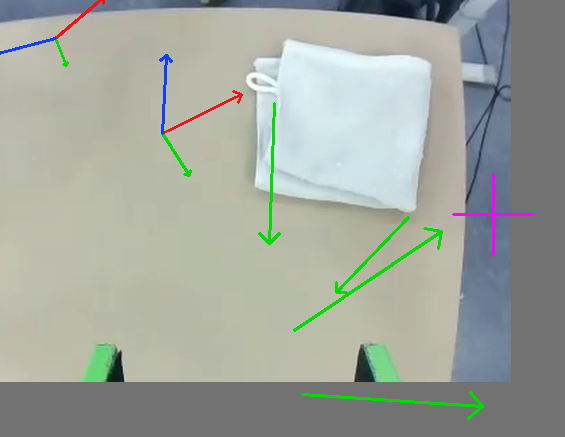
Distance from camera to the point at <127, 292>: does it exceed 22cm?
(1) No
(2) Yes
(2) Yes
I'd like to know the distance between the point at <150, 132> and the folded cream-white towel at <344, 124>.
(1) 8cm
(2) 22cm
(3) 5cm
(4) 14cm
(2) 22cm
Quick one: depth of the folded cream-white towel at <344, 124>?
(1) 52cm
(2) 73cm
(1) 52cm
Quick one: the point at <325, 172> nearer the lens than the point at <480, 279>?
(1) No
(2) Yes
(2) Yes
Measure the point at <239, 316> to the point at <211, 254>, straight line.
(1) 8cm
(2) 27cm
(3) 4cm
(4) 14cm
(1) 8cm
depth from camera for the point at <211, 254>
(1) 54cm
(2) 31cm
(1) 54cm
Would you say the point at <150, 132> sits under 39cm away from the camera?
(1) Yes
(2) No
(2) No
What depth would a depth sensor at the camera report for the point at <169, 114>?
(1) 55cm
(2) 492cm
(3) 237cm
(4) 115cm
(1) 55cm
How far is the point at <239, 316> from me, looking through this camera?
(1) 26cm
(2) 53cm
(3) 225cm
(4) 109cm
(2) 53cm
